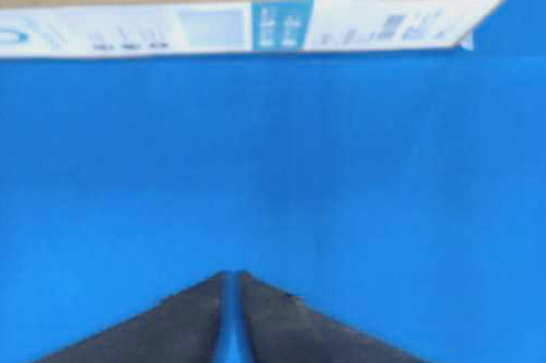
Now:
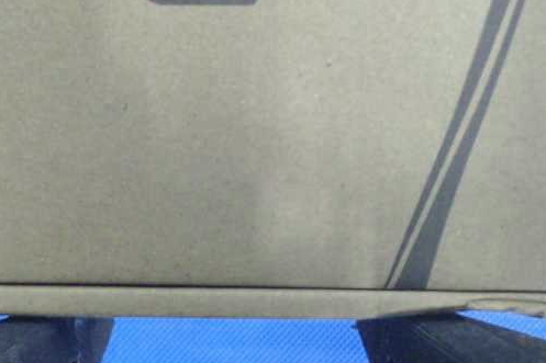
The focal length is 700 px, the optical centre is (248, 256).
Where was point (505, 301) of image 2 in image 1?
out of view
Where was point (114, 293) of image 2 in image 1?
out of view
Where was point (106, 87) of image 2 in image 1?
out of view
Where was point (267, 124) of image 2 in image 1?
out of view
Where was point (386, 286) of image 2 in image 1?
out of view
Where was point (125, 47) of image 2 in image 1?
out of view
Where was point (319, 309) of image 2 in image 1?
out of view
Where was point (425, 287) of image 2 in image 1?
out of view
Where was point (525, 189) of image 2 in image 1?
out of view
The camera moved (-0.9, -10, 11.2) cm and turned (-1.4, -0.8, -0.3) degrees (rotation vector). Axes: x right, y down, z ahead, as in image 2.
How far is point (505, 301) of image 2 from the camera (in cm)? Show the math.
Match in image 1: out of view, so can't triangulate
Depth by eye ≈ 12.0 cm
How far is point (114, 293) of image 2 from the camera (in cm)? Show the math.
Match in image 1: out of view, so can't triangulate
Depth by eye ≈ 11.8 cm
